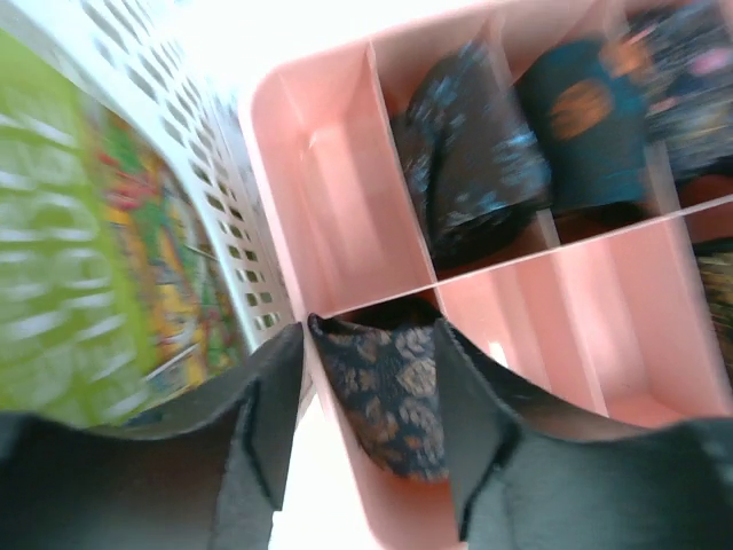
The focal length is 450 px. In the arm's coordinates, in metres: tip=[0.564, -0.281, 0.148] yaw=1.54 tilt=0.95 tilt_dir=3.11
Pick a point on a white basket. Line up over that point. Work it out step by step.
White basket: pixel (108, 45)
Where the gripper would land: (369, 328)
Gap right in the picture ≈ -0.089 m
Gap up in the picture ≈ 0.099 m
Picture right, in the arm's axes = (cos(yaw), sin(yaw)) = (cos(1.54), sin(1.54)) = (0.031, 1.000)
Picture up, in the arm's axes = (-sin(yaw), cos(yaw)) = (-1.000, 0.031)
Move = gap right × picture right + gap up × picture up = -0.089 × (0.031, 1.000) + 0.099 × (-1.000, 0.031) = (-0.102, -0.086) m
New position = tip + move = (0.564, -0.281) + (-0.102, -0.086) = (0.462, -0.367) m
Distance to move = √((-0.102)² + (-0.086)²) = 0.133 m
Lined up to begin with (within 0.02 m)? 0.133 ≥ 0.02, so no
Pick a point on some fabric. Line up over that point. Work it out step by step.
Fabric: pixel (378, 360)
Where the gripper would land: (369, 328)
Gap right in the picture ≈ 0.004 m
Gap up in the picture ≈ -0.013 m
Picture right, in the arm's axes = (cos(yaw), sin(yaw)) = (cos(1.54), sin(1.54)) = (0.031, 1.000)
Picture up, in the arm's axes = (-sin(yaw), cos(yaw)) = (-1.000, 0.031)
Move = gap right × picture right + gap up × picture up = 0.004 × (0.031, 1.000) + (-0.013) × (-1.000, 0.031) = (0.013, 0.004) m
New position = tip + move = (0.564, -0.281) + (0.013, 0.004) = (0.577, -0.277) m
Distance to move = √(0.013² + 0.004²) = 0.014 m
Lined up to begin with (within 0.02 m)? 0.014 < 0.02, so yes
